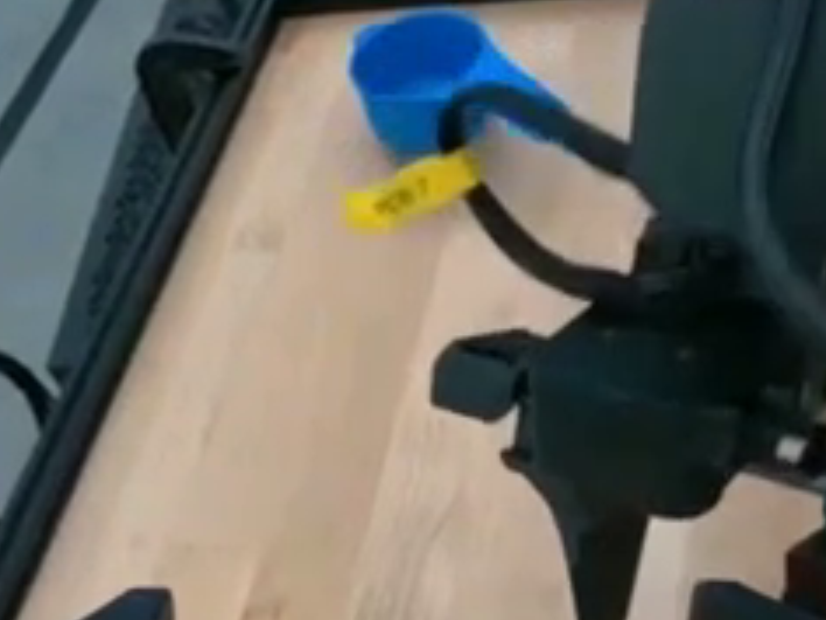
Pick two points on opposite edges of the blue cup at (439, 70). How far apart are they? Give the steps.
Physical size ≈ 8.2 cm
Edge pixels: (366, 107), (494, 43)
Size in the image = √((494 − 366)² + (107 − 43)²) = 143 px
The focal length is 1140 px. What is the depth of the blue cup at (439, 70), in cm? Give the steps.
Depth = focal length × physical size / size in the image = 1140 × 8.2 / 143 = 65.4 cm
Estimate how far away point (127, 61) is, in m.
2.506
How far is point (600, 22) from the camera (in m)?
0.706
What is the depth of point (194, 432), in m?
0.587
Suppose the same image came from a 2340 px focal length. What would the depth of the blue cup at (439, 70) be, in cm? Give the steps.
Depth = focal length × physical size / size in the image = 2340 × 8.2 / 143 = 134.2 cm
